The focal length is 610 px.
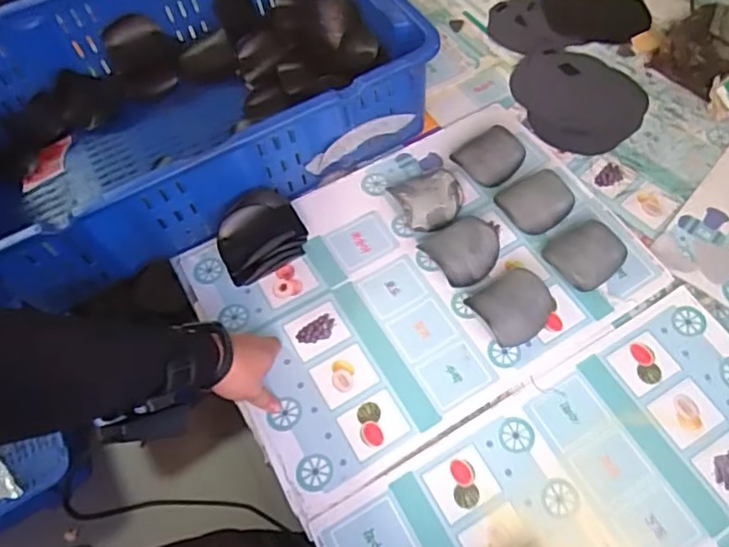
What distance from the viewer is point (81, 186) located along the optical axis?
100.0cm

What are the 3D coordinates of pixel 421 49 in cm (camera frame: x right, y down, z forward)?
(7.6, -29.7, 80.3)

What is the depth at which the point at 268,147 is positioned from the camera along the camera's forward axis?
0.802 meters

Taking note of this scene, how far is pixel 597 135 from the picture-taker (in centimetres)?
91.7

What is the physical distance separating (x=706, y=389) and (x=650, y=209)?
0.269 meters

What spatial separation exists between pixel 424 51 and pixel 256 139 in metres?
0.249

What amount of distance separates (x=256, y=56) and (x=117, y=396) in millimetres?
690

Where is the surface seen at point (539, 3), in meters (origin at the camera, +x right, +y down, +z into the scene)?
(0.327, -0.504, 1.108)

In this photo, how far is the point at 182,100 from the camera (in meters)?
1.043

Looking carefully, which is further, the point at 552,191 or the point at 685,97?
the point at 685,97

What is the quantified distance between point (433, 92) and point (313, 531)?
0.683m

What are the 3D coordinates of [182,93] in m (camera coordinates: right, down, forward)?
(-0.301, -0.301, 1.048)

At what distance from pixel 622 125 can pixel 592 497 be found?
0.564m

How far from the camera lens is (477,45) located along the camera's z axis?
1062 millimetres

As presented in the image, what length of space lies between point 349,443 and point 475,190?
398 mm

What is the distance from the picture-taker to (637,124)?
92.3cm

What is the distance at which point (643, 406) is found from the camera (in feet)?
2.285

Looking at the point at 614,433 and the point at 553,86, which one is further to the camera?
the point at 553,86

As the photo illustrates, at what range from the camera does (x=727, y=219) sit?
2.668 ft

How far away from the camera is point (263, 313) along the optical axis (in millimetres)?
821

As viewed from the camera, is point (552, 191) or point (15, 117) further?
point (15, 117)

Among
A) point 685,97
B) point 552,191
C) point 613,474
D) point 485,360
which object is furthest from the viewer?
point 685,97

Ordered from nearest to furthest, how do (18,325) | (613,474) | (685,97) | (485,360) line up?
(18,325) < (613,474) < (485,360) < (685,97)
